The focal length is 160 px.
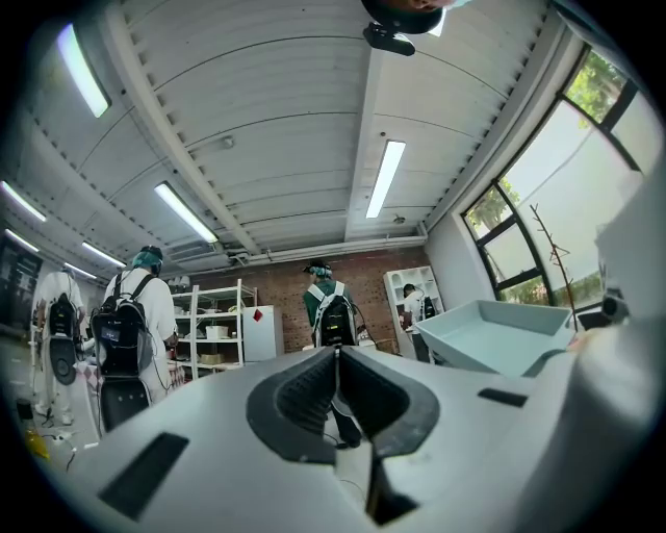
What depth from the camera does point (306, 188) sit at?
211.1 cm

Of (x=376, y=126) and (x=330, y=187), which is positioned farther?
(x=330, y=187)

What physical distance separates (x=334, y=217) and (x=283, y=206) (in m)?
0.861

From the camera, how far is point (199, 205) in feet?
6.192

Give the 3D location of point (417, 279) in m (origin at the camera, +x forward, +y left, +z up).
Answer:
(2.954, -1.674, -0.243)

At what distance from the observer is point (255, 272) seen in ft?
11.022

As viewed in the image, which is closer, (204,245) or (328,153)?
(328,153)

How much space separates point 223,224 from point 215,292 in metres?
1.245

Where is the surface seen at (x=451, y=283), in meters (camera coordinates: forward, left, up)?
(2.792, -2.390, -0.333)

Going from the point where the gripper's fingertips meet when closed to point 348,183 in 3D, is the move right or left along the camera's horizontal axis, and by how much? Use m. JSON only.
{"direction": "right", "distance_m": 0.179}

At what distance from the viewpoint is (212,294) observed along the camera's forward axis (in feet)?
8.314

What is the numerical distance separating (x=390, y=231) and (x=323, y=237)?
62.80 inches

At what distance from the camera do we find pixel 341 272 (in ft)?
11.004

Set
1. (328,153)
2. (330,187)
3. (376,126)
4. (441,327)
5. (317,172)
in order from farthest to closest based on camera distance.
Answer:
1. (330,187)
2. (317,172)
3. (328,153)
4. (376,126)
5. (441,327)

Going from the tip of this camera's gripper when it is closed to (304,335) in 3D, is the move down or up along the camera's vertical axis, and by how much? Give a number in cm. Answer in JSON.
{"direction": "down", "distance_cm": 131.2}

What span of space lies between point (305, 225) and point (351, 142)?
5.648 ft

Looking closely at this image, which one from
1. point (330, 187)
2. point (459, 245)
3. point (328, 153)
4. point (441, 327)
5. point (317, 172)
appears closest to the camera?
point (441, 327)

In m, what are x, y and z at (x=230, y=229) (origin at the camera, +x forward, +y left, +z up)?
(2.351, 1.797, 0.654)

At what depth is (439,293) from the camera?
314.8 cm

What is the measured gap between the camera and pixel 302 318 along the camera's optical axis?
306.7cm

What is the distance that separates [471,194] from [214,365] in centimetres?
498.7

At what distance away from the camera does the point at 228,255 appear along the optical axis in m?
2.921

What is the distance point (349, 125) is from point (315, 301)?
1.839m

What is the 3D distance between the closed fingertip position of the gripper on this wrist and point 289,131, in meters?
1.970

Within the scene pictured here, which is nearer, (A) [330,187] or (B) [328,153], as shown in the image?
(B) [328,153]

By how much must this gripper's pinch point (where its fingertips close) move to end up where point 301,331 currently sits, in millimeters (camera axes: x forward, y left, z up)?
(2866, 692, -1236)

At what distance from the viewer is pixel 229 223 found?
87.42 inches
